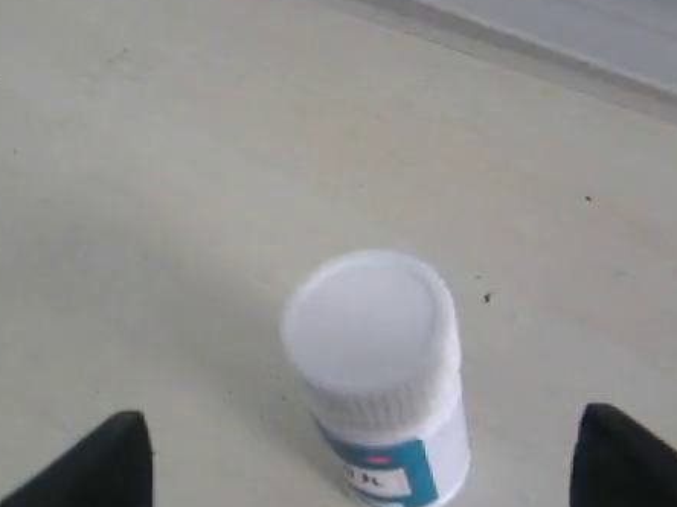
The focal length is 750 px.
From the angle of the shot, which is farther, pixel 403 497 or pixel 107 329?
pixel 107 329

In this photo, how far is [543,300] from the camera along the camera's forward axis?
0.231 metres

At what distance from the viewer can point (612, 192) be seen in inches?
9.96

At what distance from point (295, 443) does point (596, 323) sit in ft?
0.315

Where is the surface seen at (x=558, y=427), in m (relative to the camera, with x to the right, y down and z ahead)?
(0.060, 0.048, 0.204)

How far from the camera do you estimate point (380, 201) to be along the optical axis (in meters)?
0.270

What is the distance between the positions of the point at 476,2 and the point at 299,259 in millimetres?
142

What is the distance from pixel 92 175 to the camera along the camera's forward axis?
307 mm

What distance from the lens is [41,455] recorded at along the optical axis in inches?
8.97

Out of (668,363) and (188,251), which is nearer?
(668,363)

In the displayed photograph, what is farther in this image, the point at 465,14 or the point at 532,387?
the point at 465,14

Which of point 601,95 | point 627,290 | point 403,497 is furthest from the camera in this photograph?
point 601,95

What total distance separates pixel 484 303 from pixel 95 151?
0.177 m

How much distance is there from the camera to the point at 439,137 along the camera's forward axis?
11.22 inches

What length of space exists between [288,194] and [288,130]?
0.118 ft

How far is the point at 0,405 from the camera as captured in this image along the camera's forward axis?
0.242 m

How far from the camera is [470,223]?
25.6cm

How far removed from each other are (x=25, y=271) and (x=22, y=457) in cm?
7.7

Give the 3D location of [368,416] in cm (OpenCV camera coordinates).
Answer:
(0.6, 3.2, 14.8)

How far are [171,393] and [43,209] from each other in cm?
10.9

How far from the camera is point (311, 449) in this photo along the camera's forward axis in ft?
0.699

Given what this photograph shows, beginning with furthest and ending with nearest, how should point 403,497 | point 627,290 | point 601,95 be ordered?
point 601,95
point 627,290
point 403,497

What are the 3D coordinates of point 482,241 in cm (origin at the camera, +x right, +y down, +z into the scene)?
(4.8, -0.4, 25.0)
